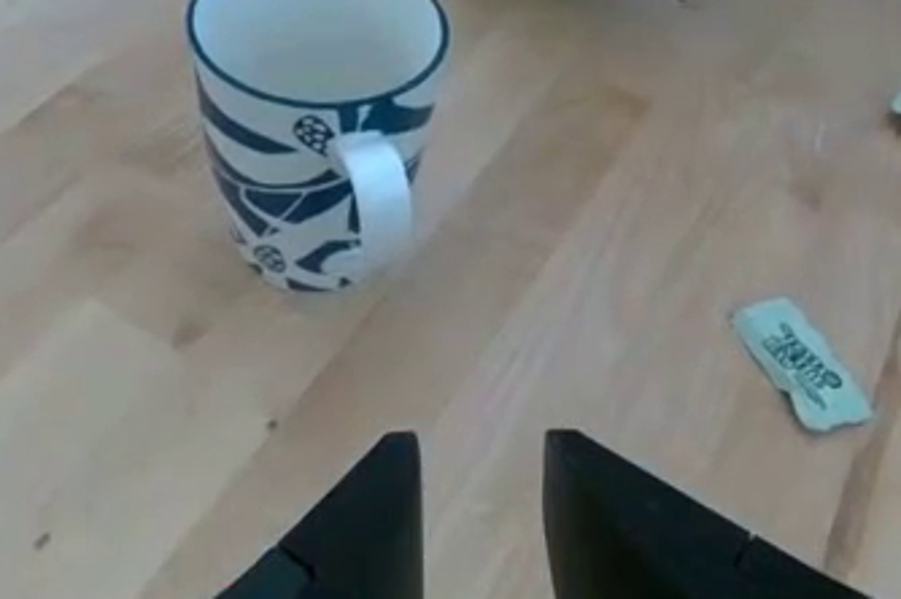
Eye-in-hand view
For the blue-and-white mug, the stationary target, which direction must the pale green sachet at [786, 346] be moved horizontally in the image?
[A] left
[B] right
A
For the gripper to back away from the blue-and-white mug, is the correct image-space direction up or down?
[A] up
[B] down
B
Would 50 cm of travel straight ahead put the fingertips further forward than the pale green sachet?
[A] Yes
[B] No
A
Considering only the image's vertical axis, to reach the pale green sachet, which way does the blue-and-white mug need to move?
[A] up
[B] down
B
Does forward motion of 50 cm put the gripper's fingertips on the far side of the point level with the blue-and-white mug?
[A] Yes
[B] No
A
